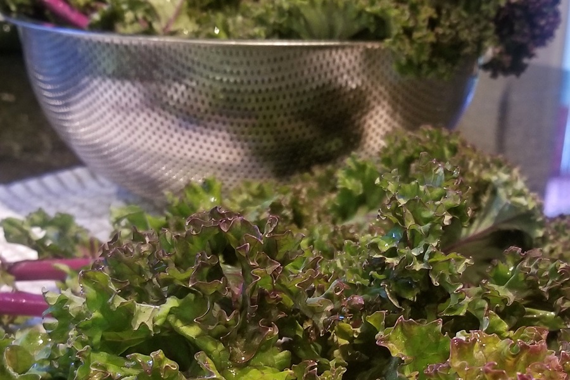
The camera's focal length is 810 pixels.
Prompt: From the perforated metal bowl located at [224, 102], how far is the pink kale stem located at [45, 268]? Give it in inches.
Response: 5.2 in

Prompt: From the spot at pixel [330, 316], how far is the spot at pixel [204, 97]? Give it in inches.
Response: 7.1 in

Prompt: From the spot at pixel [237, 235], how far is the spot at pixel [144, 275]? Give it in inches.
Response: 1.6 in

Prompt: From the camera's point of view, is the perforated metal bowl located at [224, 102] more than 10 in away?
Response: yes

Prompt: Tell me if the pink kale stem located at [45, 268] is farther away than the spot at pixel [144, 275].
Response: yes

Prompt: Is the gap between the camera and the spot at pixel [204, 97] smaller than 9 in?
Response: no

